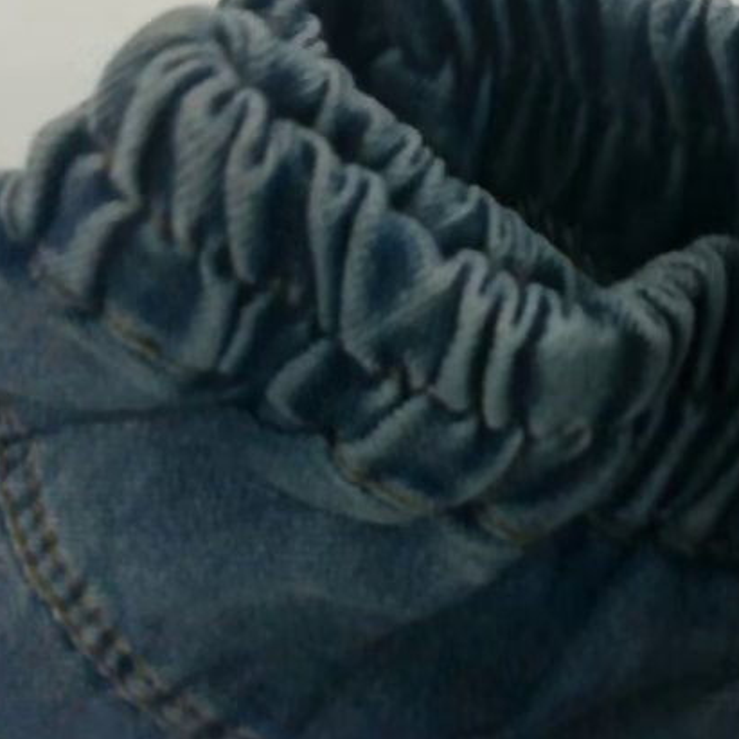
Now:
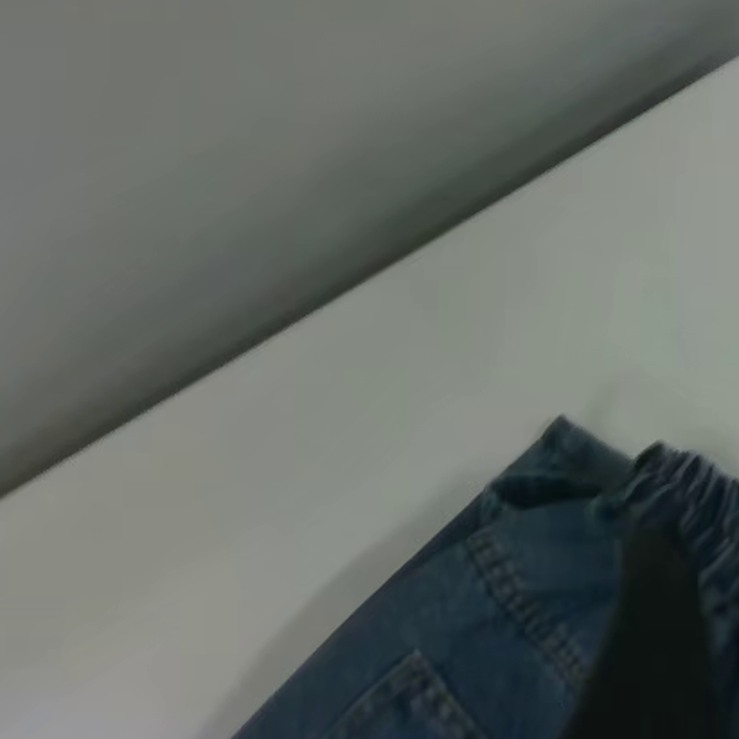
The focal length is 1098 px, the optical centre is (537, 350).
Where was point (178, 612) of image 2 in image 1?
out of view
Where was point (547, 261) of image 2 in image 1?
out of view
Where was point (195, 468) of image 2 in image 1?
out of view
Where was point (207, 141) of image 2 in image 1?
out of view
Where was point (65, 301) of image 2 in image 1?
out of view
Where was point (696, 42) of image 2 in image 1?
out of view
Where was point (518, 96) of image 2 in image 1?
out of view
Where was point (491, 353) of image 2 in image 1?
out of view
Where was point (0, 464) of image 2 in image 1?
out of view
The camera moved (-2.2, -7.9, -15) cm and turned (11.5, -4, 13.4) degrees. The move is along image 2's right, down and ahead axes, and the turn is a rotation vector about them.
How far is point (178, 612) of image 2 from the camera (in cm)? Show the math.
Same point in image 1: out of view, so can't triangulate
Depth by eye ≈ 44.3 cm
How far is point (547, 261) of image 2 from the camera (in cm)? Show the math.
Same point in image 1: out of view, so can't triangulate
Depth by eye ≈ 57.5 cm
